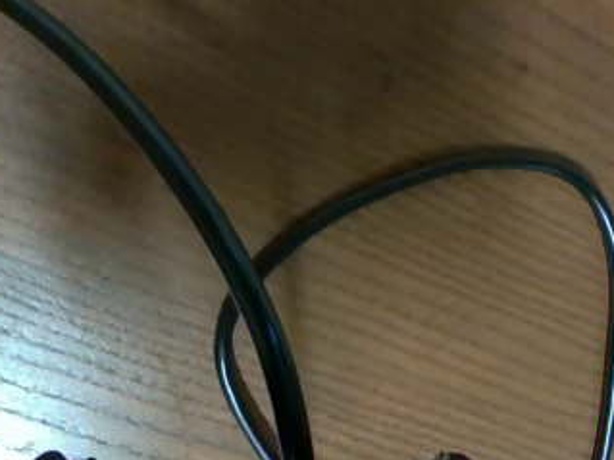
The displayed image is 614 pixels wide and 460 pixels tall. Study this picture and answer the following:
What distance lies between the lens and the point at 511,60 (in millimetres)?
167

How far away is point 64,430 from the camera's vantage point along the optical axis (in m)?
0.14

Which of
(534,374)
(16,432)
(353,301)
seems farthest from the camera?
(534,374)

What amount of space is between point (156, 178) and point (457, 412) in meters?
0.11

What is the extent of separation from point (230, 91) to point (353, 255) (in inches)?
2.02

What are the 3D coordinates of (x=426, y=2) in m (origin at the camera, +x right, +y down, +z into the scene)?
(0.028, -0.054, 0.157)

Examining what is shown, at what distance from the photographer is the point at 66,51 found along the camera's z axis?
13.0 centimetres

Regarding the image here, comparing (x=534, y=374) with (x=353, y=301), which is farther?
(x=534, y=374)

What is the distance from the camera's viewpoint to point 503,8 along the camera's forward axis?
0.16m

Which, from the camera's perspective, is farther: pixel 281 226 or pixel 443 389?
pixel 443 389

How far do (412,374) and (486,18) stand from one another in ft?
0.31

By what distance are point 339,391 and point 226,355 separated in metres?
0.04

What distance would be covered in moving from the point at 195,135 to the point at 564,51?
10.0cm

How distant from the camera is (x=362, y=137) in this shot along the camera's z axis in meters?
0.16

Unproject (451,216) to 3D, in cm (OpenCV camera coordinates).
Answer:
(3.8, -0.3, 17.0)

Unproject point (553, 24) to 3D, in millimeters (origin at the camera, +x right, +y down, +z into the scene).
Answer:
(63, -53, 169)

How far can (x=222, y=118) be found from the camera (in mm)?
145

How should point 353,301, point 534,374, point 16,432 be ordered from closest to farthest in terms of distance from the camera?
point 16,432
point 353,301
point 534,374

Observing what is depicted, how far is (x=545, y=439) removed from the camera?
0.20 metres

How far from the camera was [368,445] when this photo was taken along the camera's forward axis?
17.5 cm

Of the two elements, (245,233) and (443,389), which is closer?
(245,233)

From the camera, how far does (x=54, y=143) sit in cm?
13.4
